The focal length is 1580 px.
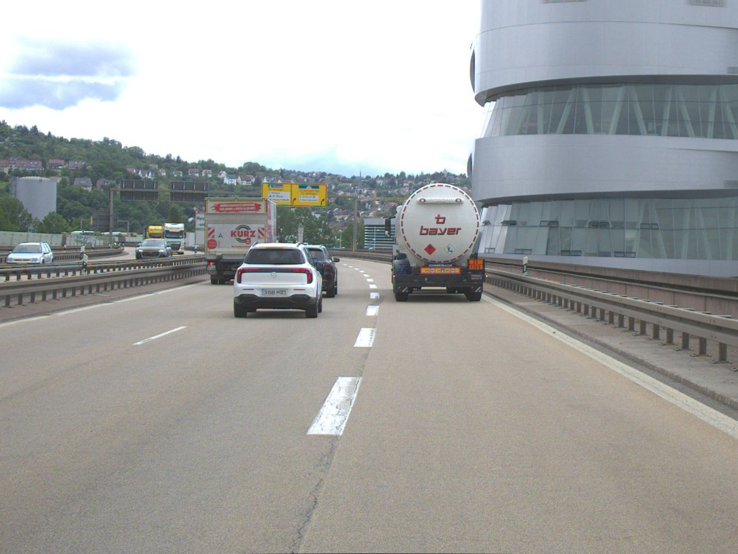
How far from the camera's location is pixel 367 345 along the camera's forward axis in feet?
81.4

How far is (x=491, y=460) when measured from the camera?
37.9 feet

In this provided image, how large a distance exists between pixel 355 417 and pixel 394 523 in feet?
18.1

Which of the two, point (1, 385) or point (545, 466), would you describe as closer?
point (545, 466)

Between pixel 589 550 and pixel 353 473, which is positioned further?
pixel 353 473

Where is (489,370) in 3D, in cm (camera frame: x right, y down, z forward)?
(150, 116, 1978)

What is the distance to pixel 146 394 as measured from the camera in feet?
54.0

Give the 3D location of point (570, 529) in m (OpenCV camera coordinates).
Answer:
(1.12, 1.39, 8.75)

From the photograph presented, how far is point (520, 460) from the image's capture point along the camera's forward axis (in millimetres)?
11584

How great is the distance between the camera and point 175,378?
18472 millimetres

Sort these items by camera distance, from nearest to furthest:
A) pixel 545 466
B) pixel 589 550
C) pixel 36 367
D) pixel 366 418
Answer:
1. pixel 589 550
2. pixel 545 466
3. pixel 366 418
4. pixel 36 367

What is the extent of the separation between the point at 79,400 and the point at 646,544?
8565 millimetres

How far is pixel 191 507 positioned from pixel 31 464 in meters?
2.25

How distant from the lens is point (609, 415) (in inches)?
578

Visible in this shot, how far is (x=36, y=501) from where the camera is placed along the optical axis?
9.61 m

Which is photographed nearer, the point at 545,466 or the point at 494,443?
the point at 545,466

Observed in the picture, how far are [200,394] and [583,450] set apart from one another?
5.61m

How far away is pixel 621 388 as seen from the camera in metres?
17.5

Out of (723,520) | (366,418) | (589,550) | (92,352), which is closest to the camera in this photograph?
(589,550)

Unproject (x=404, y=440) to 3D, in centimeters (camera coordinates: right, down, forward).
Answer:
(29, 131, 1277)

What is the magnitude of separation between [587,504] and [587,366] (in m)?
11.2

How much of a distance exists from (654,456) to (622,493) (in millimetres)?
1850

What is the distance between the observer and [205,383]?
1778 centimetres
